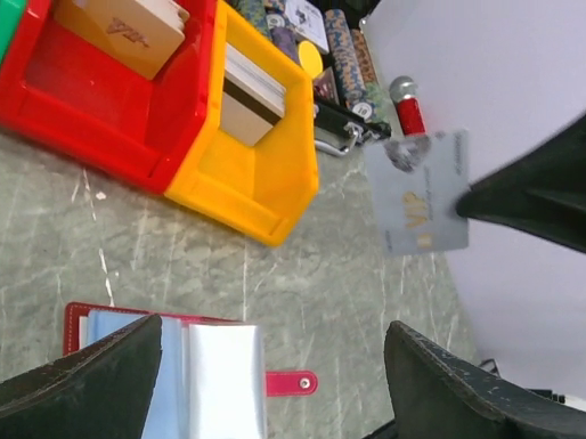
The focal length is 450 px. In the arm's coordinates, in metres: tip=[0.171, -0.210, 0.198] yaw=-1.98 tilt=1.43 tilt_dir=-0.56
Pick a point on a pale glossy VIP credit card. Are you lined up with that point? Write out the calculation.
Pale glossy VIP credit card: at (418, 171)
Spot straight below the gripper: (54, 404)
Error right in the picture ≈ 0.085 m
Error up in the picture ≈ 0.109 m
Picture right, in the arm's axes = (cos(yaw), sin(yaw)) = (cos(-1.98), sin(-1.98)) = (-0.398, -0.917)
Picture up, in the arm's axes = (-sin(yaw), cos(yaw)) = (0.917, -0.398)
Move = error right · picture right + error up · picture up = 0.085 · (-0.398, -0.917) + 0.109 · (0.917, -0.398) = (0.066, -0.121) m
Goal = tip + move = (0.171, -0.210) + (0.066, -0.121) = (0.237, -0.331) m
Length of the move = √(0.066² + (-0.121)²) = 0.138 m
Lined up (within 0.02 m)? 0.138 ≥ 0.02, so no
